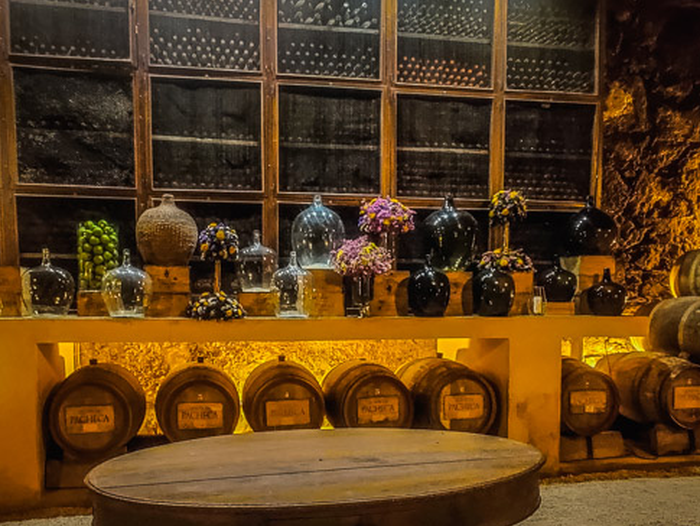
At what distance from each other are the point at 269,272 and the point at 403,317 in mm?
847

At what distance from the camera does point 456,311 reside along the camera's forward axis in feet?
11.9

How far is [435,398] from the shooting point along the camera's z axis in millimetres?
3399

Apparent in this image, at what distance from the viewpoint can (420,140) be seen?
14.5ft

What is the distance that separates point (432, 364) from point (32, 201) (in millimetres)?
2755

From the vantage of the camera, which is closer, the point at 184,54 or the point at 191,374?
the point at 191,374

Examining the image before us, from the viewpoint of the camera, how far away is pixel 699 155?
16.0 feet

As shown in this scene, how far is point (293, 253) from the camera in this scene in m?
3.74

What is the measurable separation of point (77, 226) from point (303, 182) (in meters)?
1.56

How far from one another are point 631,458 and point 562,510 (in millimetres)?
1093

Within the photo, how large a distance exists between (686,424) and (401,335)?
1.88 meters

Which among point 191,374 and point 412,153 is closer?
point 191,374

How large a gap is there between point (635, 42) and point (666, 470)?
310 centimetres

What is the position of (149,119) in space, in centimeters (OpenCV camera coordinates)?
(-132, -93, 384)

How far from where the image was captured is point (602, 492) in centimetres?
326

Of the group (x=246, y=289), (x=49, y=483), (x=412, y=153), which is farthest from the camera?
(x=412, y=153)

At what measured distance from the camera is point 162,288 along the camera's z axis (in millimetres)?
3139

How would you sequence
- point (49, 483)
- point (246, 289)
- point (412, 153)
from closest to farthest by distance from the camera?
point (49, 483), point (246, 289), point (412, 153)

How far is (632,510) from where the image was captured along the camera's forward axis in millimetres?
2970

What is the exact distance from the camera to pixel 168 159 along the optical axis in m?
3.94

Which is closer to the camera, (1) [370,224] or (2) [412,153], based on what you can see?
(1) [370,224]

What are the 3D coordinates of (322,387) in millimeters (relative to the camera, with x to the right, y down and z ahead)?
(-174, 764, 3532)

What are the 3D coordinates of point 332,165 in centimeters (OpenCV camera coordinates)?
(-14, -67, 423)
